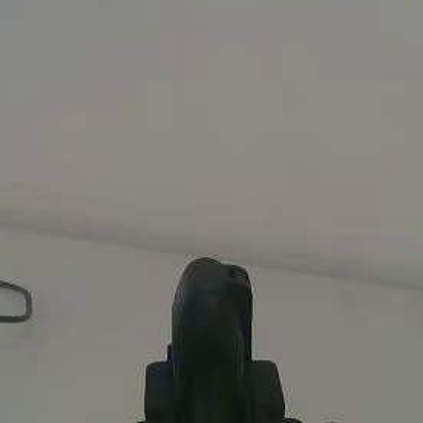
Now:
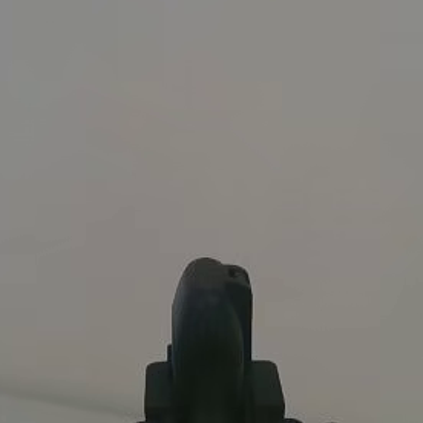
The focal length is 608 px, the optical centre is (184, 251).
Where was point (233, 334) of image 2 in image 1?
on the gripper
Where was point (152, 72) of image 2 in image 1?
out of view
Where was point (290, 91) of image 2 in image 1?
out of view
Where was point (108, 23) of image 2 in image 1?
out of view
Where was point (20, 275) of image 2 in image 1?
out of view
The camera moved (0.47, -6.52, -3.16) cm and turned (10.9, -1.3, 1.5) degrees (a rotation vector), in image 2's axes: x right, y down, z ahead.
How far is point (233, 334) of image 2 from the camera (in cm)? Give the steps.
Match in image 1: it moves with the camera, so can't triangulate
Depth by eye ≈ 15.4 cm
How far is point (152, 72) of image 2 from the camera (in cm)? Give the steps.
Match in image 1: out of view, so can't triangulate
Depth by eye ≈ 56.6 cm
